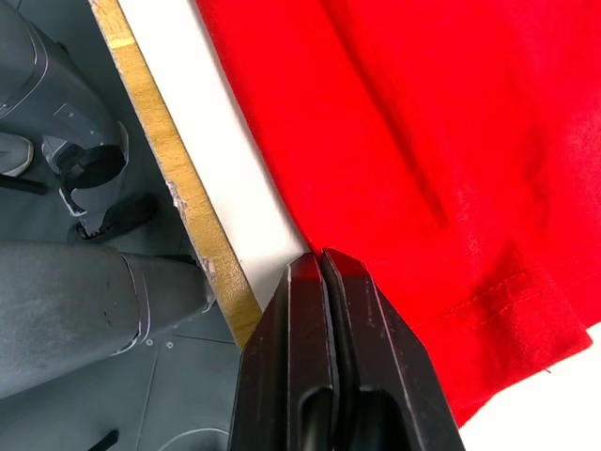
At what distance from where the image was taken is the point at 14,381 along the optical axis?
0.641ft

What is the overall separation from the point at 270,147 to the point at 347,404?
0.068 meters

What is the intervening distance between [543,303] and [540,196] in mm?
30

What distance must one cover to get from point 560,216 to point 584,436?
57 mm

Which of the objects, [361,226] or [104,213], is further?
[104,213]

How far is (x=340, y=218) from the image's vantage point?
0.101m

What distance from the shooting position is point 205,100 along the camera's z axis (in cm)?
11.1

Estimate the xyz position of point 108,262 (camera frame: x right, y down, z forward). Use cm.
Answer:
(-14.2, 2.9, 27.1)

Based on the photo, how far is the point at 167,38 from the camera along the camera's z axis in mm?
117

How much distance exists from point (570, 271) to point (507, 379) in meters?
0.034

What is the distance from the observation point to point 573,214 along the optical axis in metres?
0.100

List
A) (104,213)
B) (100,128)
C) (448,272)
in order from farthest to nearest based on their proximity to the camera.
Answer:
(104,213) → (100,128) → (448,272)

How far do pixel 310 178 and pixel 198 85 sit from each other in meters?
0.047

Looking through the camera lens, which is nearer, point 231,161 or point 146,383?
point 231,161

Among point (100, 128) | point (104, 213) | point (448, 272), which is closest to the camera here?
point (448, 272)

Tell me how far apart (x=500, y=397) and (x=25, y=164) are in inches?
38.73

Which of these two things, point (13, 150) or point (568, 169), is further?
point (13, 150)

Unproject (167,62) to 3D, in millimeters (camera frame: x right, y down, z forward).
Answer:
(-42, -51, 115)

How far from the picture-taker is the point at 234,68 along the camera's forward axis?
0.361 ft

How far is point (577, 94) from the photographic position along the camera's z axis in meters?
0.109

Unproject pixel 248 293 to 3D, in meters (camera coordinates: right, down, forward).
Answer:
(-0.014, 0.019, 0.100)

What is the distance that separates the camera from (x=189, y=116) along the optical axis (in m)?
0.110

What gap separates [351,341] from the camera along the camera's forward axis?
0.205 feet
